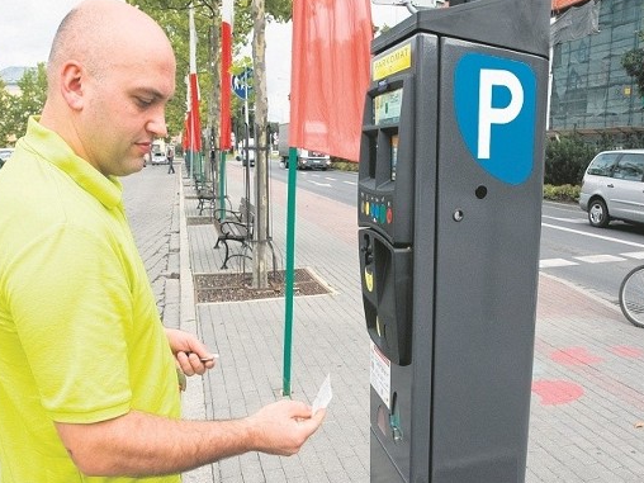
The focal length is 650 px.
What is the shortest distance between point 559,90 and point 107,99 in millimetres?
36026

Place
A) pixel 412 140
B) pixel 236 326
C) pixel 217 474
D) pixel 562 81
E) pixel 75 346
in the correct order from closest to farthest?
pixel 75 346
pixel 412 140
pixel 217 474
pixel 236 326
pixel 562 81

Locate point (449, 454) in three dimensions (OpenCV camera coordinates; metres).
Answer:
(0.39, 0.65, 1.95)

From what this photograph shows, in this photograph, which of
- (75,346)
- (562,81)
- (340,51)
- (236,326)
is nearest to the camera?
(75,346)

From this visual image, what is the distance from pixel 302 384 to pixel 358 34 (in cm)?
257

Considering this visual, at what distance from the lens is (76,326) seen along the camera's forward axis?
115 centimetres

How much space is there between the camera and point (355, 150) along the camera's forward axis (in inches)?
168

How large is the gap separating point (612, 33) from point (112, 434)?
33.6m

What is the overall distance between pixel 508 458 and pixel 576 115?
33853mm

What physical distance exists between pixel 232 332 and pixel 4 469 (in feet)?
16.0

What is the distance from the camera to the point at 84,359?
1.16m

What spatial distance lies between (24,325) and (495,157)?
1.30m

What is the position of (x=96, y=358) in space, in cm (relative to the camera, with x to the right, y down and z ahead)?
(-40, 21, 117)

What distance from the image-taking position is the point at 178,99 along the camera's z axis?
155 ft

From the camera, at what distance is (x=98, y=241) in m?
1.20

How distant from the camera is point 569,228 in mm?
14326

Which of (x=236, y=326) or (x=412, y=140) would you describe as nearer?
(x=412, y=140)

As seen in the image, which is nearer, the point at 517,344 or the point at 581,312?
the point at 517,344

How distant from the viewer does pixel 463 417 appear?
6.36 feet

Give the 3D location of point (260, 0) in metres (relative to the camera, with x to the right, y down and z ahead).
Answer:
(-0.75, -2.95, 8.14)

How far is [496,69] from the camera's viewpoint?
5.96 ft

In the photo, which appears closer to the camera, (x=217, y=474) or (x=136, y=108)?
(x=136, y=108)

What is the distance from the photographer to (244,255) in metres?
9.04
